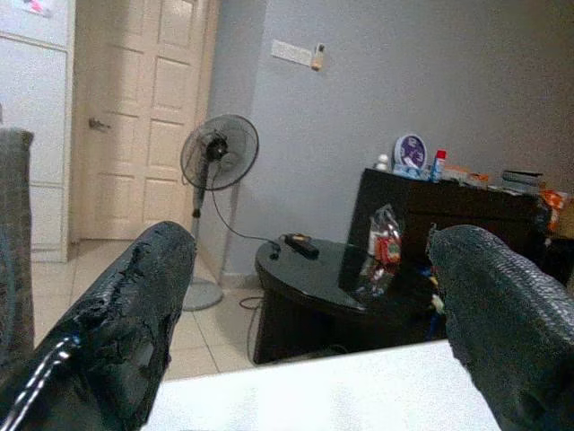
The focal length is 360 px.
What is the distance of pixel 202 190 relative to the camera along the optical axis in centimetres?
146.2

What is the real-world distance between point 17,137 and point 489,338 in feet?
2.749

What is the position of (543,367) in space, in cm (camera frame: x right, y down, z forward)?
(4.2, 2.6, 6.0)

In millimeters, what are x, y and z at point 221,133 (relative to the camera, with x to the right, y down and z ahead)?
(-247, -294, 1374)

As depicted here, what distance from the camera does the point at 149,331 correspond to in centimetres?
6.9

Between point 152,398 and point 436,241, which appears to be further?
point 436,241

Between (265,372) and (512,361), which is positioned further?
(265,372)

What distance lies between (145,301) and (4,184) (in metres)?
0.763

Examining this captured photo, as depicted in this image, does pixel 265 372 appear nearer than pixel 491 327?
No

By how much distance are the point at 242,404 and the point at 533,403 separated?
290 mm

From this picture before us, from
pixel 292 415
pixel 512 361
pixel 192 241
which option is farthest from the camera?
pixel 292 415

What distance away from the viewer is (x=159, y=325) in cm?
7.4

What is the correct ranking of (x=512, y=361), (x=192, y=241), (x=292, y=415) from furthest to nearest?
1. (x=292, y=415)
2. (x=192, y=241)
3. (x=512, y=361)

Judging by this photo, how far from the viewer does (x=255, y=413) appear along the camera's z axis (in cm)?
30.3

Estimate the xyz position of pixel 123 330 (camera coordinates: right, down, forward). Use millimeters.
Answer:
(-28, 20, 61)

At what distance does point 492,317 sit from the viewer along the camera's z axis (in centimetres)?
7.4

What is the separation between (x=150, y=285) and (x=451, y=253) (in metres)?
0.070

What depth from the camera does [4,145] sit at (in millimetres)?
670

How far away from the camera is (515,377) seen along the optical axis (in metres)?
0.067

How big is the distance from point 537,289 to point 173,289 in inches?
2.86

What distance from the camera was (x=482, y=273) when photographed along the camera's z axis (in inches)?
3.02

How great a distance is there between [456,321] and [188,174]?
4.601ft

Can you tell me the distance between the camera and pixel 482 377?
0.263ft
